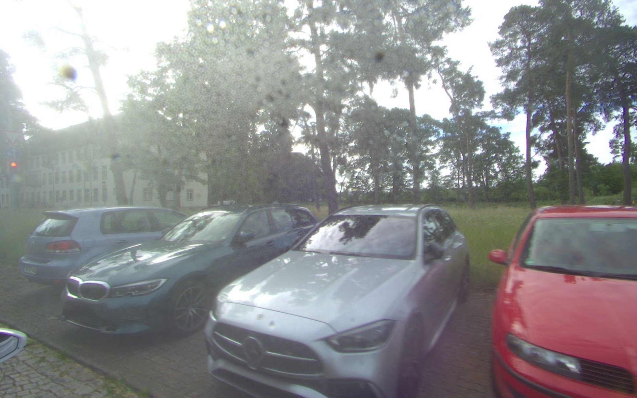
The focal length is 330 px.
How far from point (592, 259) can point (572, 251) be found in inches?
26.7

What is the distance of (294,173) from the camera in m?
10.2

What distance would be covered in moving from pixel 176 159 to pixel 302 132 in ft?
81.4

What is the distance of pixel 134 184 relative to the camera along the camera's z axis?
1750 inches

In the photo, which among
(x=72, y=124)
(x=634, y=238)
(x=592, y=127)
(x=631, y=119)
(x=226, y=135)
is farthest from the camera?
(x=592, y=127)

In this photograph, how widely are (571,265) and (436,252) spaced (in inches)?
69.1

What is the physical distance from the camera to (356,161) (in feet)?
184

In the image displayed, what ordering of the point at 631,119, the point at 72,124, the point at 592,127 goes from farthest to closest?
the point at 592,127, the point at 631,119, the point at 72,124

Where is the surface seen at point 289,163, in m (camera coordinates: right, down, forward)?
(-0.85, -1.01, 9.82)

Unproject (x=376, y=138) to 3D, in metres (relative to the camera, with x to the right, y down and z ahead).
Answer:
(2.23, -2.25, 12.84)

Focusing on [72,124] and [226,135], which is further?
[72,124]

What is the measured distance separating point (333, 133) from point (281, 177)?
2.78 meters

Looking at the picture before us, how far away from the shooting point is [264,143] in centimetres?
2367

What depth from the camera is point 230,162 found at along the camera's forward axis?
25.2 metres

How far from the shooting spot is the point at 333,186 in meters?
14.8

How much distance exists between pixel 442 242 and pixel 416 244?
0.93m

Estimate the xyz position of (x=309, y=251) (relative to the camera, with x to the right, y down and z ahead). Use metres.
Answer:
(-0.10, 0.59, 3.90)

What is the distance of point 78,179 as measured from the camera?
6107 centimetres

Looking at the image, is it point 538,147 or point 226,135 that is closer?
point 226,135

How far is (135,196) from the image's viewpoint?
5456 cm

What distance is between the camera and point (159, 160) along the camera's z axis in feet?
96.1

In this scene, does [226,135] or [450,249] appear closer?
[450,249]

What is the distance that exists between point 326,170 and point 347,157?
1918mm
